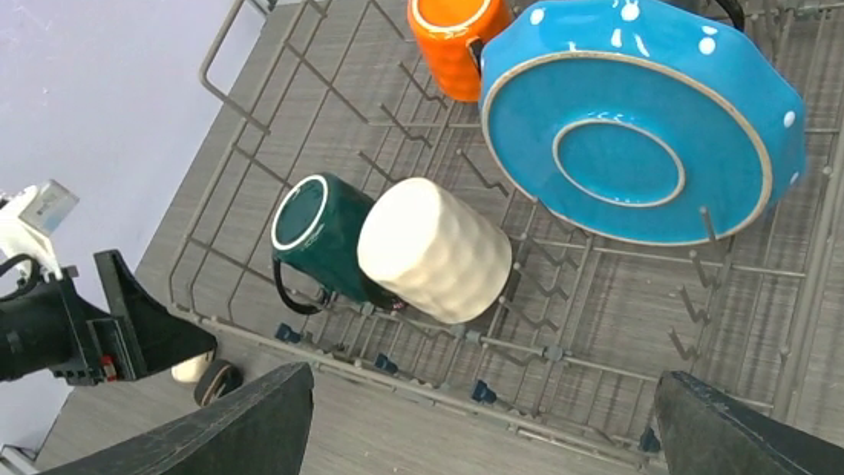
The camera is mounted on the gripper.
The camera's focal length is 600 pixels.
(1) Figure out whether the dish rack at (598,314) lies left or right of the hand.
Solution: Right
(2) From the fingertips, how far forward (along the gripper axis) is the dish rack? Give it in cm. Spell it out.
Solution: Twenty-two centimetres
